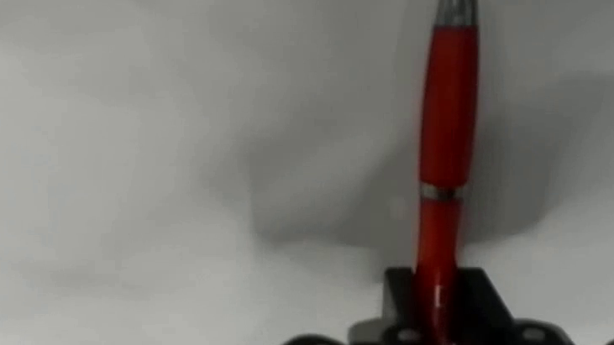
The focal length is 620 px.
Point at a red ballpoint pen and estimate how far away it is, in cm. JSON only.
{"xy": [448, 104], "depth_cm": 15.2}
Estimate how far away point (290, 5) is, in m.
0.16
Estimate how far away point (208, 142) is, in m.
0.17
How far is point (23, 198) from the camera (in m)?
0.18
